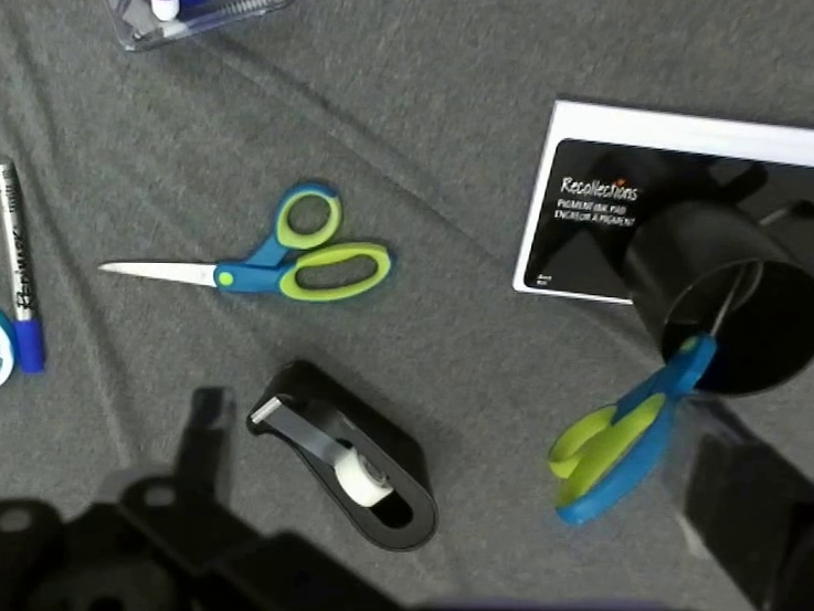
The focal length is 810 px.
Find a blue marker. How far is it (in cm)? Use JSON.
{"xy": [20, 263], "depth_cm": 57.1}
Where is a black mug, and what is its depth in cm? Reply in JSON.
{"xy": [706, 275], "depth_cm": 40.8}
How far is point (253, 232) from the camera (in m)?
0.550
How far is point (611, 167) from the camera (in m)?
0.493
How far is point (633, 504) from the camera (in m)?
0.630
